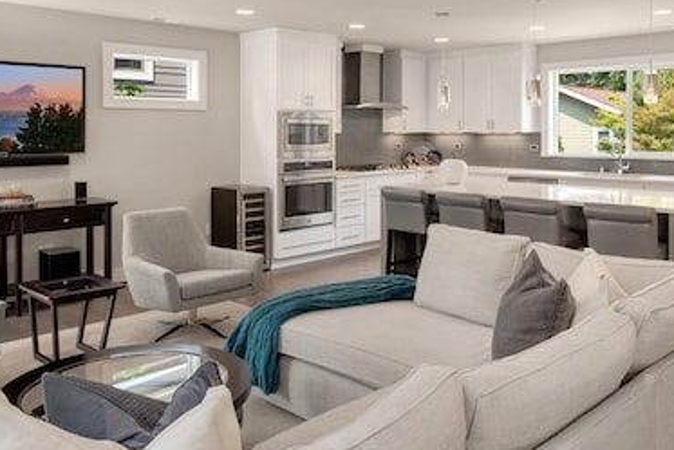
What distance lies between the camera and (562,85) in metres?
7.81

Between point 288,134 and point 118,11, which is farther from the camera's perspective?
point 288,134

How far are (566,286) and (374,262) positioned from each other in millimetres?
4848

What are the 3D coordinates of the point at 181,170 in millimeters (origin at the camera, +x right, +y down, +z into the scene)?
(-1593, -570, 6706)

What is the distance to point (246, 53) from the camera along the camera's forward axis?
275 inches

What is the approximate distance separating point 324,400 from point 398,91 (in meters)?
5.89

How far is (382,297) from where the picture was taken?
3641mm

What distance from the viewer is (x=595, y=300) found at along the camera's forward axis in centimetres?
234

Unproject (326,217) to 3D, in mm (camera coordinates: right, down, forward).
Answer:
(-115, -93, 7279)

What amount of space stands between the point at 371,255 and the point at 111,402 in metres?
6.10

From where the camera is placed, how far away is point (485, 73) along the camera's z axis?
8.09 m

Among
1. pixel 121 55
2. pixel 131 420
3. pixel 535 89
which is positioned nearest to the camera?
pixel 131 420

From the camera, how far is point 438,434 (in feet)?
4.08

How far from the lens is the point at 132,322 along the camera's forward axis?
4970 millimetres

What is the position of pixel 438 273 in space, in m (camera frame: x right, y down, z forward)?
(0.54, 0.25, 3.45)

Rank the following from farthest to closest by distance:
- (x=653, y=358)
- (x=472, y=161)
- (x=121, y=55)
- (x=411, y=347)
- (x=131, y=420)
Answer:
(x=472, y=161)
(x=121, y=55)
(x=411, y=347)
(x=653, y=358)
(x=131, y=420)

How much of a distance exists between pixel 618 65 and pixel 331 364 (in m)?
5.83

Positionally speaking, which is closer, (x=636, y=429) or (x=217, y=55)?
(x=636, y=429)

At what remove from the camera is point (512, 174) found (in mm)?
7704

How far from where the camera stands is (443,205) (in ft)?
16.5

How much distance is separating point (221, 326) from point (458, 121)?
483 centimetres

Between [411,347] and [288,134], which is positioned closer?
[411,347]

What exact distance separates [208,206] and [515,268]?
14.6ft
